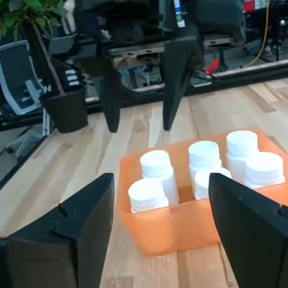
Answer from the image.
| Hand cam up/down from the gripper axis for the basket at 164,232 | Down |
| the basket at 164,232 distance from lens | 25.6 centimeters |
